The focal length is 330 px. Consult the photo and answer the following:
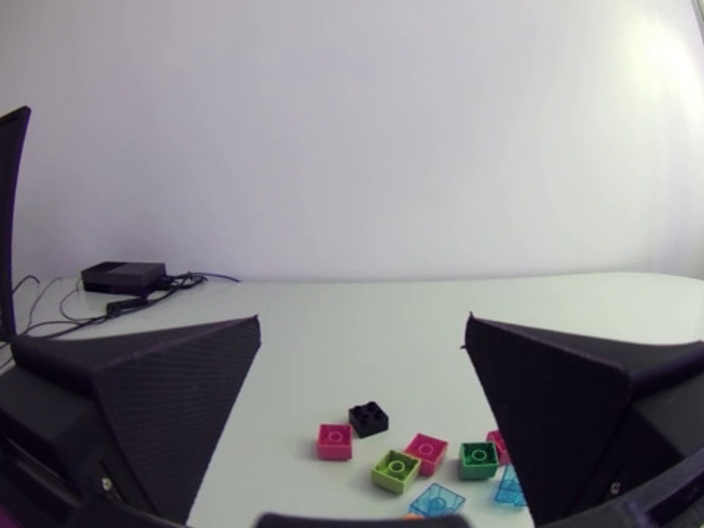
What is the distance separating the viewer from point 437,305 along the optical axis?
2.144 feet

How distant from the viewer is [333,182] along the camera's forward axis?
29.67 inches

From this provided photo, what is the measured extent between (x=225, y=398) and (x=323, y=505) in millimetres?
219

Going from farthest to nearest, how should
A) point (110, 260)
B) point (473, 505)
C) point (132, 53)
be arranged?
point (110, 260)
point (132, 53)
point (473, 505)

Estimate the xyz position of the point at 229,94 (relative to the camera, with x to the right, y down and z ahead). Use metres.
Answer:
(-0.303, -0.407, 0.699)

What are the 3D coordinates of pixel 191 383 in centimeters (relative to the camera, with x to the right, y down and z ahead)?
(-3.7, 2.8, 6.8)

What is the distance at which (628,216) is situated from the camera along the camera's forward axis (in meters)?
0.744

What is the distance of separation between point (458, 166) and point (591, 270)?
0.523 metres

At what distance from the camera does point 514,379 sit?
0.252ft

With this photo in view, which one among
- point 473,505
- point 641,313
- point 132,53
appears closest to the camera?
point 473,505

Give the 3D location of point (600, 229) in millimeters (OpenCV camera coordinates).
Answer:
(712, -85, 759)

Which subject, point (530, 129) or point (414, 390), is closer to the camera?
point (414, 390)

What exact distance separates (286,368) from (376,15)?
0.773 m

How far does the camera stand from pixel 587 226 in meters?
0.758

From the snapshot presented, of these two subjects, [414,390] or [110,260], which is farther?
[110,260]

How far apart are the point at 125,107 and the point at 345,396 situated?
3.034 ft

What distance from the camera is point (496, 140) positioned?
709 millimetres

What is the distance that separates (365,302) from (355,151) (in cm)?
33.9

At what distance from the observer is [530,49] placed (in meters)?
0.633

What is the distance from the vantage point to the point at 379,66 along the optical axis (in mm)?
672

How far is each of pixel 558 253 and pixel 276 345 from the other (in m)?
0.746

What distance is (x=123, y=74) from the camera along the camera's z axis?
0.675 m

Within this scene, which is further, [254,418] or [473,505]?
[254,418]
